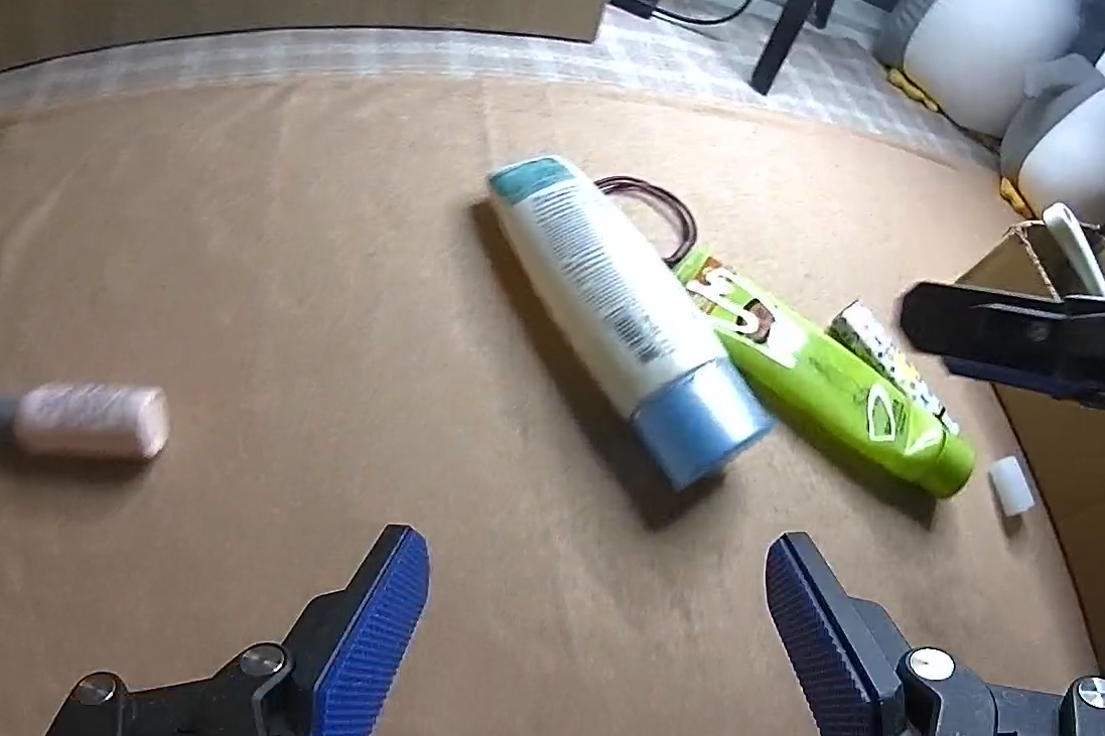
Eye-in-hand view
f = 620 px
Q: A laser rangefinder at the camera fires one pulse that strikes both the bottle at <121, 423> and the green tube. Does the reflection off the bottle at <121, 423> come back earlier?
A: yes
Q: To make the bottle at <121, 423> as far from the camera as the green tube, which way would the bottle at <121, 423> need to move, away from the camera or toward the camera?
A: away from the camera
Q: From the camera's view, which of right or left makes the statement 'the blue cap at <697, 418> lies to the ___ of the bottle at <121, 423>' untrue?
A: left
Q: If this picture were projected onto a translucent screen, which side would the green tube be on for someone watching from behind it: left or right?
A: left
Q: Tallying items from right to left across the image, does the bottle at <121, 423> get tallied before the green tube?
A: no
